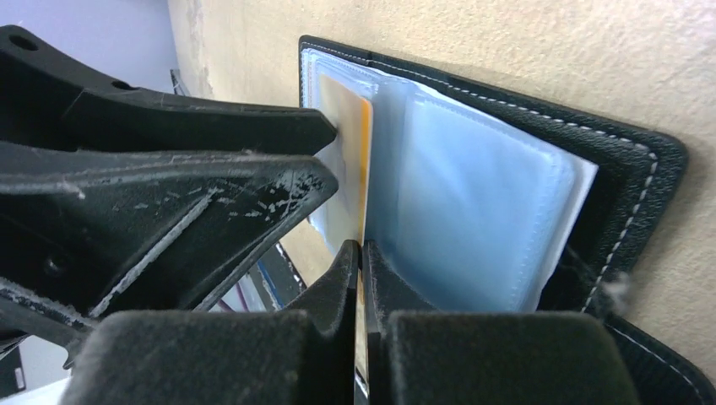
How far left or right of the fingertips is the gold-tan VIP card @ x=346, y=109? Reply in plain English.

Measured sideways from the fingers, the position of the gold-tan VIP card @ x=346, y=109 is 0.5cm left.

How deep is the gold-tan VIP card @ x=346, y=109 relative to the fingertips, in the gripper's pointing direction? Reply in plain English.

The approach depth from the fingertips to the gold-tan VIP card @ x=346, y=109 is about 3.5cm.

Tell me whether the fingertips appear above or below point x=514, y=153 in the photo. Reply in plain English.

In the photo, the fingertips are below point x=514, y=153.

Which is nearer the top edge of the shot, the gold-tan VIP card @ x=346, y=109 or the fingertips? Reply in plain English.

The gold-tan VIP card @ x=346, y=109 is closer to the top edge than the fingertips.

